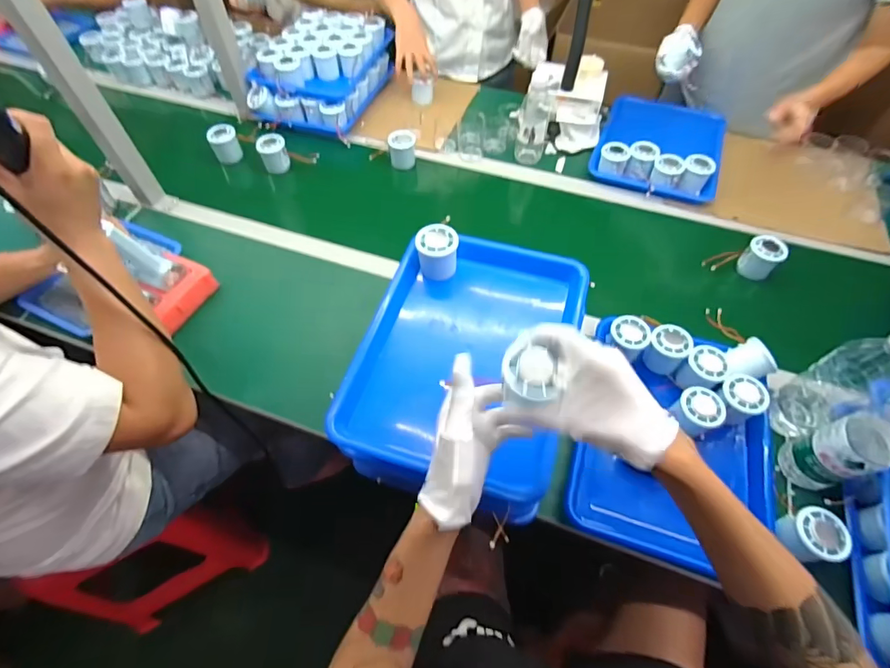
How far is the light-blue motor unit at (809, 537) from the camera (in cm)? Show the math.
Opposite edges: (776, 534), (850, 534)
Actual size ≈ 8.8 cm
Size in pixels = 850 − 776 = 74 px
Focal length ≈ 440 px
Depth = focal length × actual size ÷ size in pixels = 440 × 8.8 ÷ 74 = 52.3 cm
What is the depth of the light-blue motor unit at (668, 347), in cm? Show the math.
Opposite edges: (678, 326), (656, 374)
Actual size ≈ 8.0 cm
Size in pixels = √((678 − 656)² + (374 − 326)²) = 53 px
Depth = focal length × actual size ÷ size in pixels = 440 × 8.0 ÷ 53 = 66.4 cm
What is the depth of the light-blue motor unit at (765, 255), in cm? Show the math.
Opposite edges: (777, 237), (746, 279)
Actual size ≈ 9.2 cm
Size in pixels = √((777 − 746)² + (279 − 237)²) = 52 px
Depth = focal length × actual size ÷ size in pixels = 440 × 9.2 ÷ 52 = 77.8 cm
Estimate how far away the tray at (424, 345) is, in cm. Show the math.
Opposite edges: (463, 235), (412, 490)
Actual size ≈ 34.1 cm
Size in pixels = √((463 − 412)² + (490 − 235)²) = 260 px
Depth = focal length × actual size ÷ size in pixels = 440 × 34.1 ÷ 260 = 57.7 cm
